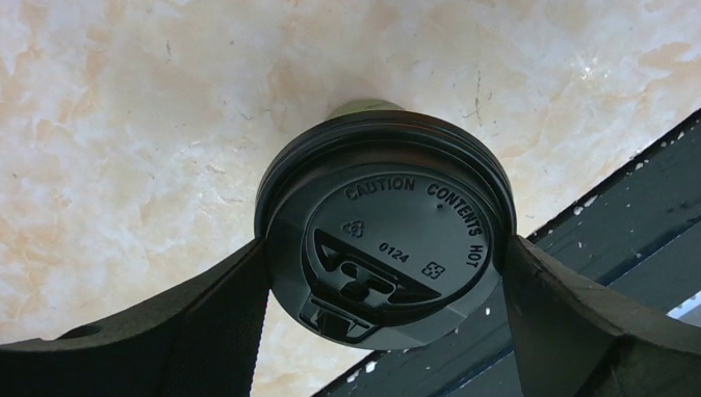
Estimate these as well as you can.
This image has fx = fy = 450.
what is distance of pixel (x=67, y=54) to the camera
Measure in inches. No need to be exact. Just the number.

10

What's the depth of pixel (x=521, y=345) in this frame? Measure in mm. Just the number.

121

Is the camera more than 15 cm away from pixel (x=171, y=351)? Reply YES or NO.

NO

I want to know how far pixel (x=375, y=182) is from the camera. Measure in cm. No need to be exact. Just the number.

13

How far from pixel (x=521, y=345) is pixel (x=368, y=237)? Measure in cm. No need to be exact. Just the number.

5

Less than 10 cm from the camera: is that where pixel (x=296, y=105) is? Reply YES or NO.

NO

